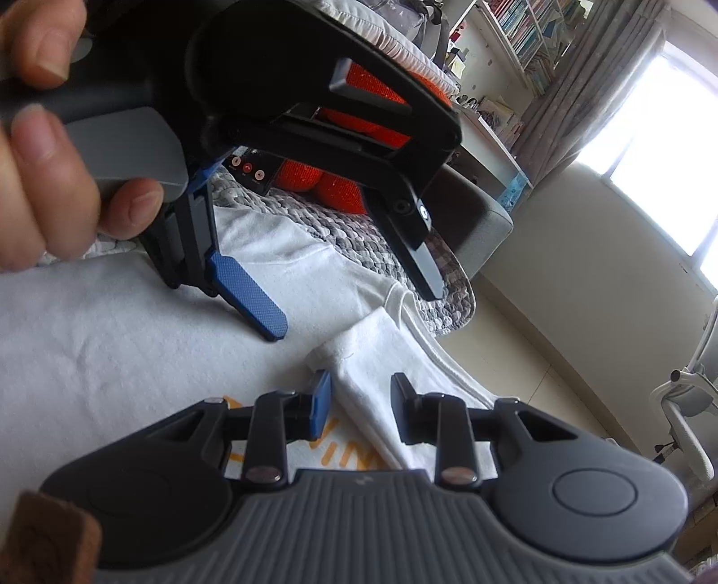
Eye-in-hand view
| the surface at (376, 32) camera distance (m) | 0.387 |
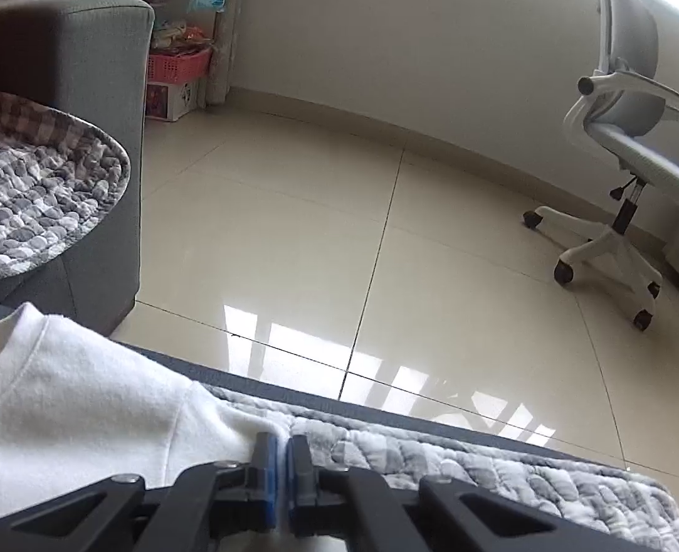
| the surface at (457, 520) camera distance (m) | 0.068 |
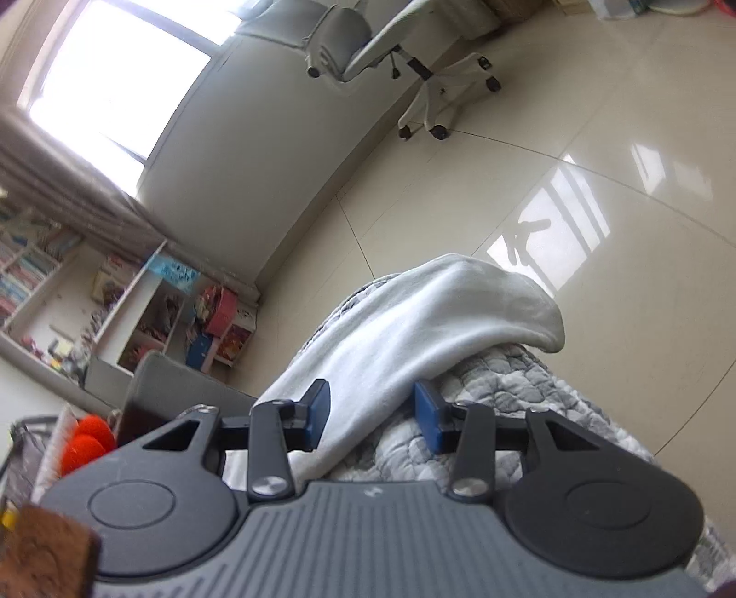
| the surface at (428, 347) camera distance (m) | 0.168 |
